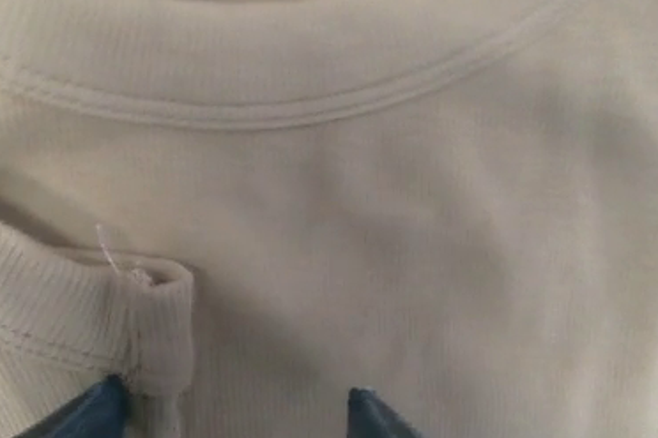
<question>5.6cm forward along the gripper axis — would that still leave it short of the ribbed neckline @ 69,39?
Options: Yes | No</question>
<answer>No</answer>
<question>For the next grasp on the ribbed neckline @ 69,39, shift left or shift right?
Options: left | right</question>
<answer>left</answer>
